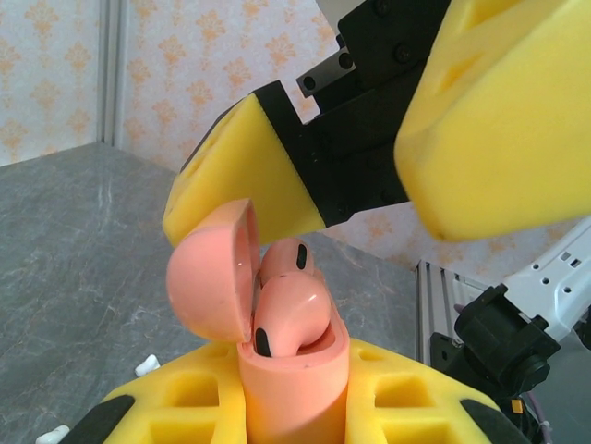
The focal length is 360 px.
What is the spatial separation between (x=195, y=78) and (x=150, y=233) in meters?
0.342

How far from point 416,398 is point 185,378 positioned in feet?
0.141

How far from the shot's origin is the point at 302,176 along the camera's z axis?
13.8 cm

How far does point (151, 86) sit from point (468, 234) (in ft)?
2.679

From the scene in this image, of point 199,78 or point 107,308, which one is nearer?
point 107,308

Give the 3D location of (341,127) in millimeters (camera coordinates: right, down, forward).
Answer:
(19, -37, 141)

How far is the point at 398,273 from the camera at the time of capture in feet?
2.149

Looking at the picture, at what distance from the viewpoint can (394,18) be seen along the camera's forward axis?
10.6 cm

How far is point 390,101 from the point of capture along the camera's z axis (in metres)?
0.123

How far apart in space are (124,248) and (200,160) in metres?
0.437

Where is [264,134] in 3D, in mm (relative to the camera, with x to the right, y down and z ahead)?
(-9, -31, 128)

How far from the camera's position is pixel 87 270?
448 mm

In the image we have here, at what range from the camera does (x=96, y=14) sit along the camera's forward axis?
681 mm

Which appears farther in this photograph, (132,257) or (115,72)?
(115,72)

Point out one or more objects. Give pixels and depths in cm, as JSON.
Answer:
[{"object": "salmon-pink pillow-shaped plastic charging case", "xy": [295, 389], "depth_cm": 5.9}]

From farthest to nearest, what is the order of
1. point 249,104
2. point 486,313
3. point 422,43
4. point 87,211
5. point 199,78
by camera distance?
point 199,78, point 87,211, point 486,313, point 249,104, point 422,43

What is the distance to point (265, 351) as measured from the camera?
0.200ft

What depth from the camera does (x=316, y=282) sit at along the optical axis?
0.222ft
